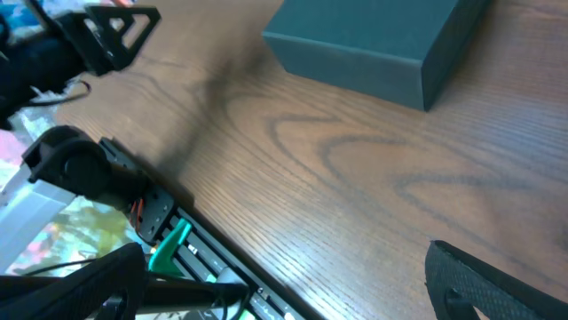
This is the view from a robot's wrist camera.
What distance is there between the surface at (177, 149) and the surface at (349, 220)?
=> 12.4 in
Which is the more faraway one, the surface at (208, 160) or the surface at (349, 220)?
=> The surface at (208, 160)
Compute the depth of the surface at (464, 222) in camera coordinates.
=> 10.3 in
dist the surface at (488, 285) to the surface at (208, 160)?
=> 16.2 in
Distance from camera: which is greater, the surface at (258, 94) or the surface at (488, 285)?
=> The surface at (258, 94)
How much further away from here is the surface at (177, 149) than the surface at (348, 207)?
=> 6.7 in
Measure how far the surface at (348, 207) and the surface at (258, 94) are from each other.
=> 9.0 in
